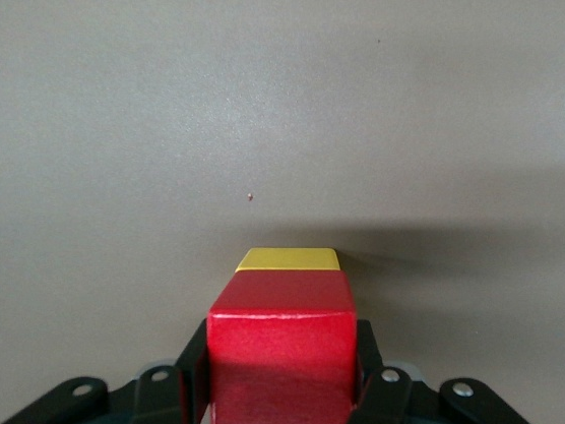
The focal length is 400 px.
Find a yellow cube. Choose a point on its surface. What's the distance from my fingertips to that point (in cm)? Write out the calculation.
Where the fingertips would meet: at (285, 340), depth ≈ 16.4 cm
Yellow cube: at (287, 259), depth ≈ 19.5 cm
Forward = object depth - fingertip depth = 19.5 - 16.4 = 3.1 cm
Right of the fingertips ≈ -0.1 cm
Down from the fingertips ≈ -2.9 cm
Straight-line distance = √(forward² + right² + down²) = √(3.1² + (-0.1)² + (-2.9)²) = 4.2 cm
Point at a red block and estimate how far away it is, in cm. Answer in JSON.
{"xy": [283, 345], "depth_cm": 12.6}
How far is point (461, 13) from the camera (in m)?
0.22
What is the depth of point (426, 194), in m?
0.23
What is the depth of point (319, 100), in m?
0.22
